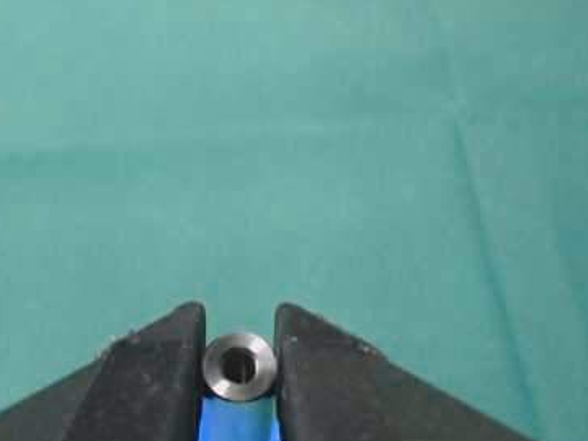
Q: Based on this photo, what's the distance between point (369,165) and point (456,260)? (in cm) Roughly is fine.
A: Around 4 centimetres
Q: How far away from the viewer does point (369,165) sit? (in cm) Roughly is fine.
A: Around 34 centimetres
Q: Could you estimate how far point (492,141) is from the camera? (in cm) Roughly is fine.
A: Around 35 centimetres
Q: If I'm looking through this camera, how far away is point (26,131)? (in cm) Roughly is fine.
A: Around 34 centimetres
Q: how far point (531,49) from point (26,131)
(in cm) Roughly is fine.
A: Around 17 centimetres
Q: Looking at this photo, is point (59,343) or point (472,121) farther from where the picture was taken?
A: Point (472,121)
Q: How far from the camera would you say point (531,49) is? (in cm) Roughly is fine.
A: Around 37 centimetres
